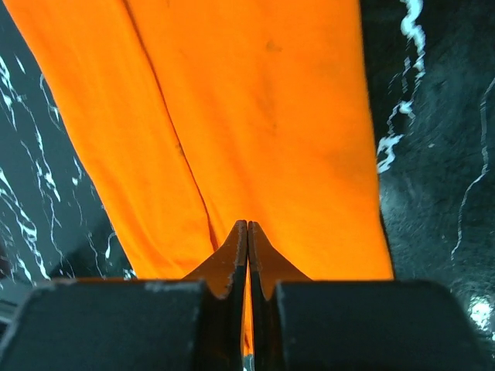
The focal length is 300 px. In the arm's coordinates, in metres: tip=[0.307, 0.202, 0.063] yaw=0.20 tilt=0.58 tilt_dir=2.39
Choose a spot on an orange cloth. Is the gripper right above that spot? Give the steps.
Orange cloth: at (213, 114)
Where the gripper would land: (275, 190)
Offset right in the picture ≈ -0.040 m
Offset up in the picture ≈ 0.045 m
Picture right, in the arm's axes = (cos(yaw), sin(yaw)) = (cos(0.20), sin(0.20)) = (0.980, 0.199)
Picture up, in the arm's axes = (-sin(yaw), cos(yaw)) = (-0.199, 0.980)
Move = offset right × picture right + offset up × picture up = -0.040 × (0.980, 0.199) + 0.045 × (-0.199, 0.980) = (-0.048, 0.036) m
Target = tip + move = (0.307, 0.202) + (-0.048, 0.036) = (0.259, 0.238) m
Distance to move = √((-0.048)² + 0.036²) = 0.060 m
Lined up (within 0.02 m)? 0.060 ≥ 0.02, so no
